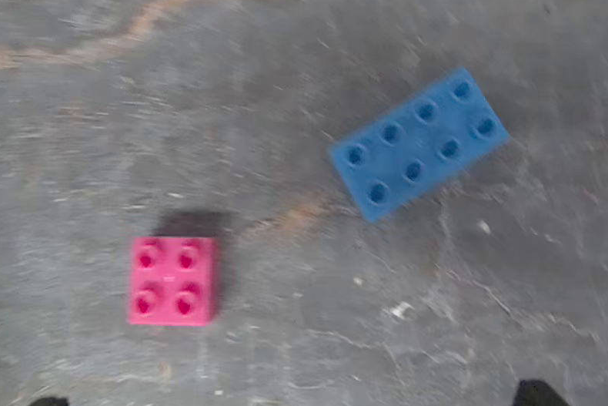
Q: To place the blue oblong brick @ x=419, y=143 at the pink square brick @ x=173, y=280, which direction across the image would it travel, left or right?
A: Left.
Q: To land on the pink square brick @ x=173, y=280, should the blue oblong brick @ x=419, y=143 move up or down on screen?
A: Down.
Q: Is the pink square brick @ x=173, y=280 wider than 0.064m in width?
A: No.
